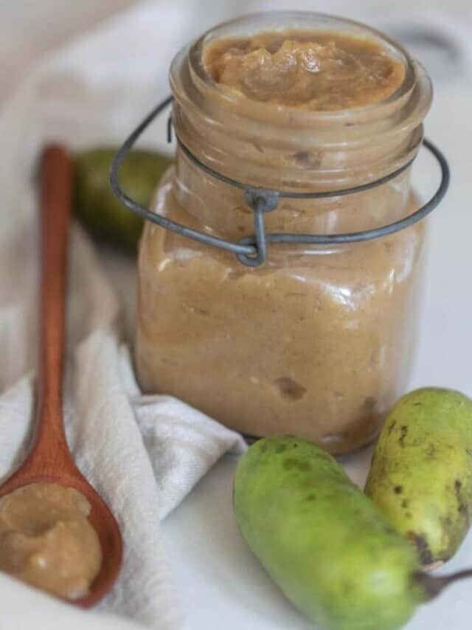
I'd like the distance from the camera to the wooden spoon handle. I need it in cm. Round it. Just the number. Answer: 50
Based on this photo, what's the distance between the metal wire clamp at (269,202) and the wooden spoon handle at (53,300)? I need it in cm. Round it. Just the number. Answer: 11
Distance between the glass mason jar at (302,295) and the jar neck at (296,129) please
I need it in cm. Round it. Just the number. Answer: 5
